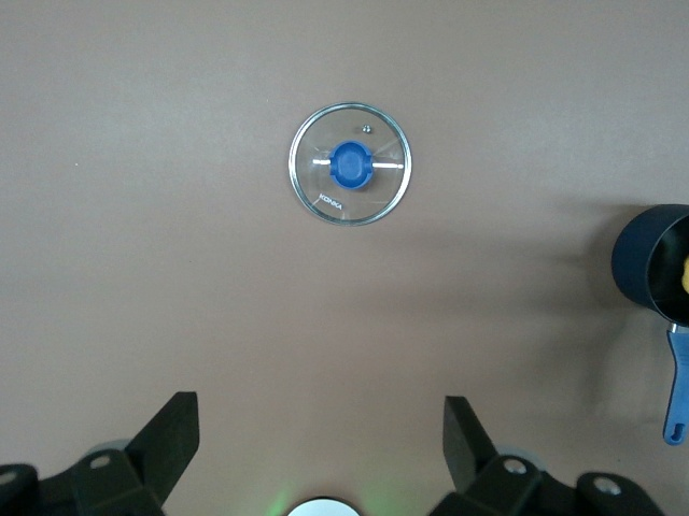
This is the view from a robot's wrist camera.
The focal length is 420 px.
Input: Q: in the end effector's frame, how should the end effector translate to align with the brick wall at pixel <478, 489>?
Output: The camera can't see the brick wall from here.
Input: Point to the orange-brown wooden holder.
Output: I can't answer that: there isn't an orange-brown wooden holder in the photo.
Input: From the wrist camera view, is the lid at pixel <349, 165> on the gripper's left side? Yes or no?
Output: no
